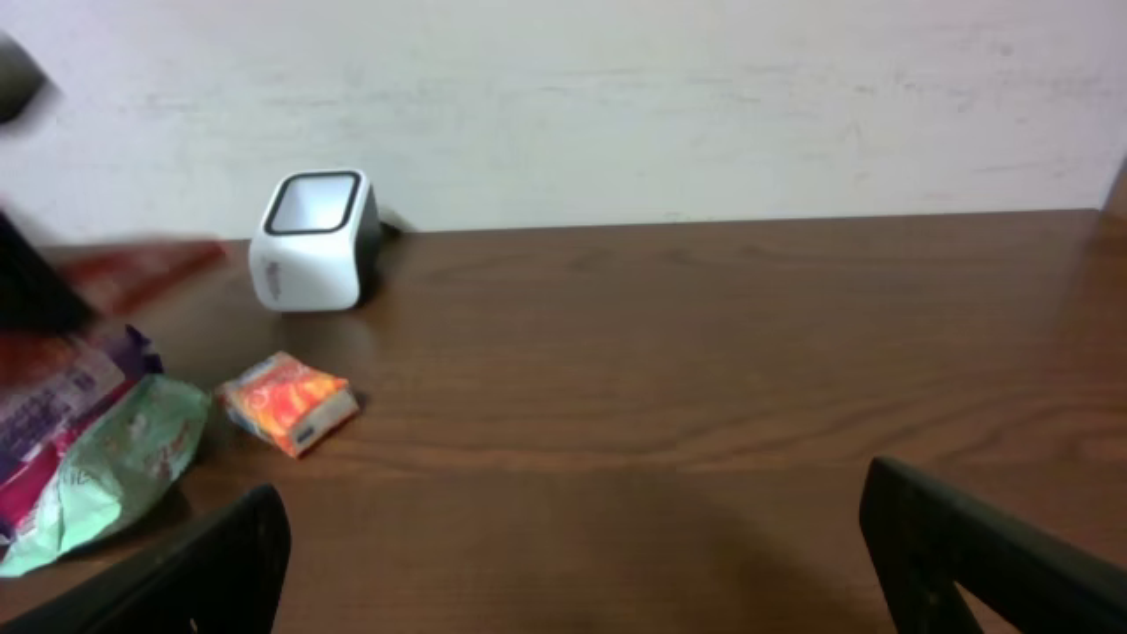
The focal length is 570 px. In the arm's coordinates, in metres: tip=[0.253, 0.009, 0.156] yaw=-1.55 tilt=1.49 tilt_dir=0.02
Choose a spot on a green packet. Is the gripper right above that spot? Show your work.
Green packet: at (127, 458)
Going straight down, the gripper lands: below the image
Error right in the image: about -0.237 m
Error up in the image: about 0.159 m
Image right, in the arm's axes = (cos(yaw), sin(yaw)) = (cos(-1.55), sin(-1.55)) = (0.021, -1.000)
Image up, in the arm's axes = (-sin(yaw), cos(yaw)) = (1.000, 0.021)
Move = error right * image right + error up * image up = -0.237 * (0.021, -1.000) + 0.159 * (1.000, 0.021) = (0.154, 0.240) m
Goal = tip + move = (0.253, 0.009) + (0.154, 0.240) = (0.407, 0.249) m
Distance to move = sqrt(0.154^2 + 0.240^2) = 0.285 m
Lined up (within 0.02 m)? 0.285 >= 0.02, so no
